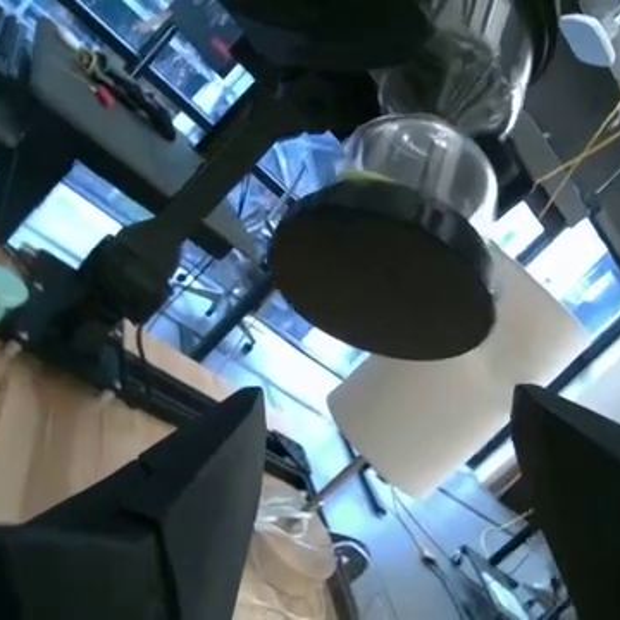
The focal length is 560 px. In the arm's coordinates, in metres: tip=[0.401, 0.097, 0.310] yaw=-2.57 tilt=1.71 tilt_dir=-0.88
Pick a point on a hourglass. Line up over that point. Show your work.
Hourglass: at (388, 259)
Spot straight below the gripper: (400, 404)
Gap right in the image ~ -0.022 m
Gap up in the image ~ -0.008 m, after correcting for the viewing angle (in raw pixels, the point is above the landing spot)
Image right, in the arm's axes = (cos(yaw), sin(yaw)) = (cos(-2.57), sin(-2.57)) = (-0.841, -0.541)
Image up, in the arm's axes = (-sin(yaw), cos(yaw)) = (0.541, -0.841)
Move = gap right * image right + gap up * image up = -0.022 * (-0.841, -0.541) + (-0.008) * (0.541, -0.841) = (0.014, 0.019) m
New position = tip + move = (0.401, 0.097) + (0.014, 0.019) = (0.415, 0.116) m
Length of the move = sqrt(0.014**2 + 0.019**2) = 0.024 m
Already lined up (within 0.02 m)? 0.024 >= 0.02, so no
